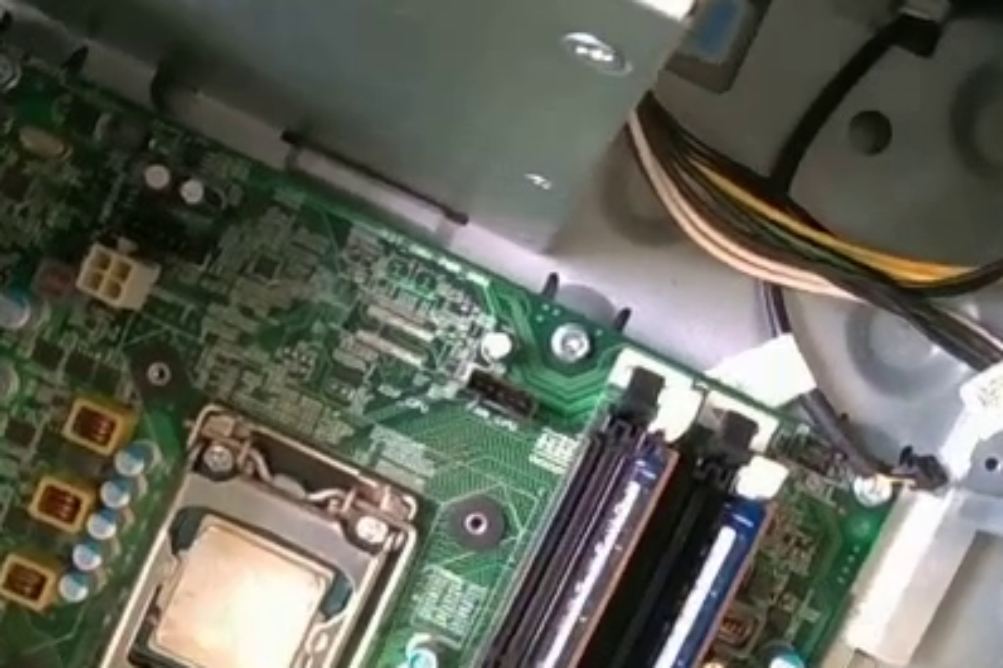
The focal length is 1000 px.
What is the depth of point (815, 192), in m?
0.219
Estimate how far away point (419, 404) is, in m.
0.213
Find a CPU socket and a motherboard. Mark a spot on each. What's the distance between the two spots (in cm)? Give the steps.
CPU socket: at (283, 548), depth ≈ 21.2 cm
Motherboard: at (187, 515), depth ≈ 21.2 cm
Gap in the image plane ≈ 2.2 cm
Depth gap = 21.2 - 21.2 = 0.0 cm
Total distance = √(gap in the image plane² + depth gap²) = √(2.2² + 0.0²) = 2.2 cm
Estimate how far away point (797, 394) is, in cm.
21.4
